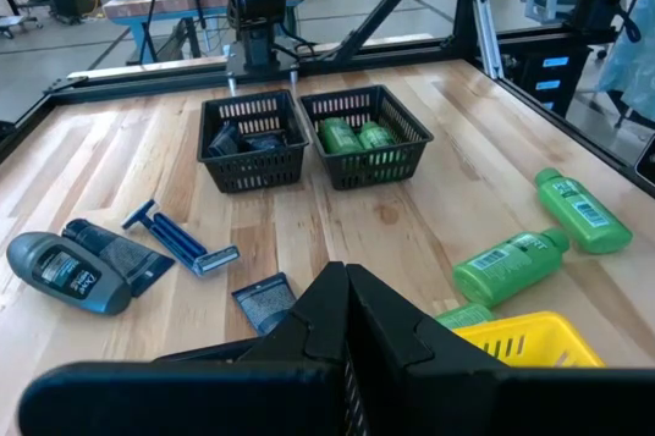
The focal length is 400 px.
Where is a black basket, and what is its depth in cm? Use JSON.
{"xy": [383, 165], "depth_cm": 40.1}
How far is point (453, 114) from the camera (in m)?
0.542
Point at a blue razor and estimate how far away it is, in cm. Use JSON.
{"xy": [203, 260], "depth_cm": 33.0}
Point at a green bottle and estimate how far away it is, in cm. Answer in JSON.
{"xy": [594, 227], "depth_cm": 31.4}
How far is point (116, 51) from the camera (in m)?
3.964
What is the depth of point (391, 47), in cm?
73.6
